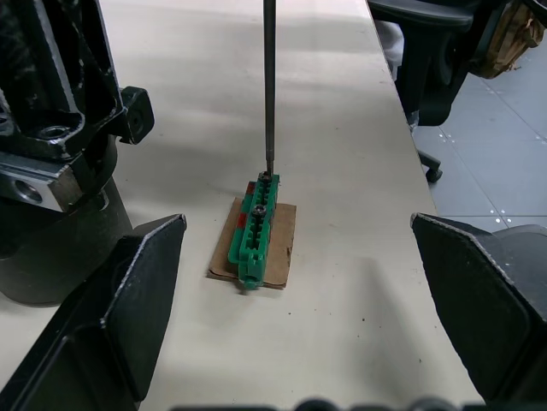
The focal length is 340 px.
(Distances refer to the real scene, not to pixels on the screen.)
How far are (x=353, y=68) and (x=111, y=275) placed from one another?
0.775 ft

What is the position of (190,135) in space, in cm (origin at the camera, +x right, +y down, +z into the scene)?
(-4.4, -3.6, 17.9)

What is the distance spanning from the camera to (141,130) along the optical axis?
3.59 inches

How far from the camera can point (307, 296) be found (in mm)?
115

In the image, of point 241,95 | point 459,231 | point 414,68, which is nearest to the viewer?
point 459,231

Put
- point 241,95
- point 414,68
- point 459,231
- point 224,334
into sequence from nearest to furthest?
point 459,231, point 224,334, point 241,95, point 414,68

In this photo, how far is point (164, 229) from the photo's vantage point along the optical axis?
0.285 feet

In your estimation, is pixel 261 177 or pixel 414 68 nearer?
pixel 261 177

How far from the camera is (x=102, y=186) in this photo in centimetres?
9.4

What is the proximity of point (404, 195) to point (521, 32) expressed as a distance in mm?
1000

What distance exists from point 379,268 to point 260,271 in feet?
0.149

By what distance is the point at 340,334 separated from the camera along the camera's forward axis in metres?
0.107

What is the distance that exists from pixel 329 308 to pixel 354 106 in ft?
0.460

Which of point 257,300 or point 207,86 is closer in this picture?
point 257,300

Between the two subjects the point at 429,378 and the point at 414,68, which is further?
the point at 414,68

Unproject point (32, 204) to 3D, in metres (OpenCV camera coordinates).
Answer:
(-0.052, 0.000, 0.072)

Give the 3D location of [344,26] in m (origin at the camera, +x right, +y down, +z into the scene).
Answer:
(0.068, -0.167, 0.316)

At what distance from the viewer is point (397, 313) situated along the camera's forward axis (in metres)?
0.112

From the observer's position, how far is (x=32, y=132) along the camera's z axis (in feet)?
0.221

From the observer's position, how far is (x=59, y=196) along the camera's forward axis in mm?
69

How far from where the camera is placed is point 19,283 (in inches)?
3.89

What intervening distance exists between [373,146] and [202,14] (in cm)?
23.6

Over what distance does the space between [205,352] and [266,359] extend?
0.060 feet
